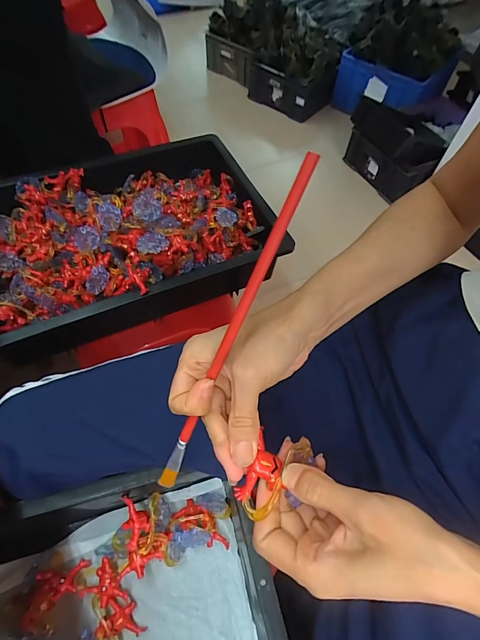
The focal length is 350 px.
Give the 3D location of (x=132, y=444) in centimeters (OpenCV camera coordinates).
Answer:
(-9.3, 10.8, 30.6)

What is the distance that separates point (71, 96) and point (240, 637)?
3.049 ft

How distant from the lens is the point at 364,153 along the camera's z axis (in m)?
1.49

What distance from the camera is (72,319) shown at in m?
0.45

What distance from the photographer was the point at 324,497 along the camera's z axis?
20.6 cm

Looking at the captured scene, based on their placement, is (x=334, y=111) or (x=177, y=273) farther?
(x=334, y=111)

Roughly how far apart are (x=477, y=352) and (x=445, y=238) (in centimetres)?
10.9

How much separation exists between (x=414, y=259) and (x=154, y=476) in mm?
322

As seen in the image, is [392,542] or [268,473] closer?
[392,542]

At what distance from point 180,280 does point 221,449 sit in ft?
0.96

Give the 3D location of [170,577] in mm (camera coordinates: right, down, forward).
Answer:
(-75, 278, 381)

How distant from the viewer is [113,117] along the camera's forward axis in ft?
3.22

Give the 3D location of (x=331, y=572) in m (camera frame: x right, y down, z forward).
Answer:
(0.049, 0.136, 0.191)

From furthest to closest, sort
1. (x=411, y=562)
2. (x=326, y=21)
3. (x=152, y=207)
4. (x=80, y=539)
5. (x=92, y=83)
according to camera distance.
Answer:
(x=326, y=21) > (x=92, y=83) > (x=152, y=207) > (x=80, y=539) > (x=411, y=562)

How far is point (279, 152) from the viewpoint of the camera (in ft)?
5.79

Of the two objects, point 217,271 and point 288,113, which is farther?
point 288,113

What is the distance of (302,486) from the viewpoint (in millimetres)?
218

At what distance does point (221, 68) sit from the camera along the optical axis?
211.5 cm

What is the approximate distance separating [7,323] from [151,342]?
212 millimetres

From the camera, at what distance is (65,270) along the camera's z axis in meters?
0.50

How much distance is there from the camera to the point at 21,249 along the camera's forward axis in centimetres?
54.6

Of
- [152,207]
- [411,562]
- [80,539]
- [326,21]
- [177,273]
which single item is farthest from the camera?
[326,21]

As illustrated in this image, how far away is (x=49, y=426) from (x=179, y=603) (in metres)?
0.24
